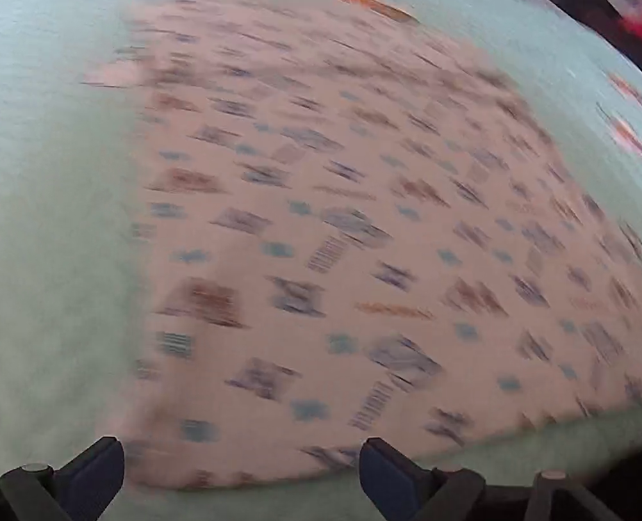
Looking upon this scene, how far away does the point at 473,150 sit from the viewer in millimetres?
358

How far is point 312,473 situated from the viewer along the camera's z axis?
167 mm

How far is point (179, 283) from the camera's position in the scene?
20.5 centimetres

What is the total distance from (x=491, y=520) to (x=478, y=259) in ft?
0.66

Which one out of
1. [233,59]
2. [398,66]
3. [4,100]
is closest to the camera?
[4,100]

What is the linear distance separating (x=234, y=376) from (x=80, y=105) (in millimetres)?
232

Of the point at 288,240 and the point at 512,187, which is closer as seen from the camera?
the point at 288,240

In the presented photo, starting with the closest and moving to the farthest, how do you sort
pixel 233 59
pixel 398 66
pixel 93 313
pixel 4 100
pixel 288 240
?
1. pixel 93 313
2. pixel 288 240
3. pixel 4 100
4. pixel 233 59
5. pixel 398 66

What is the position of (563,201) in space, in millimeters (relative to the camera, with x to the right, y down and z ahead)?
(198, -53, 351)

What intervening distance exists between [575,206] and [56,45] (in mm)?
462

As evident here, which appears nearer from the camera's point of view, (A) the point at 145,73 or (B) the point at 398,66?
(A) the point at 145,73

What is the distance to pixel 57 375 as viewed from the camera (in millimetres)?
163

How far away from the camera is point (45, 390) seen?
0.16m

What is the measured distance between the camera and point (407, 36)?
0.50 metres

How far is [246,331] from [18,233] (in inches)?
5.04

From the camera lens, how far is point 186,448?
0.520ft

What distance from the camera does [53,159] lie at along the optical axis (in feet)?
0.81

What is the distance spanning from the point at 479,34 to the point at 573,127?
238 mm

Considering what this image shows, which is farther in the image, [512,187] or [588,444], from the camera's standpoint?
[512,187]

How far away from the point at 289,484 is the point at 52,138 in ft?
0.81

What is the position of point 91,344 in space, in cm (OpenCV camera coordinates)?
(-9.3, 3.3, 17.6)

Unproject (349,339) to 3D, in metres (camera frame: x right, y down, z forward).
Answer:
(0.013, 0.034, 0.209)

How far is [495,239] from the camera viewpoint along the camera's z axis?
0.942 feet
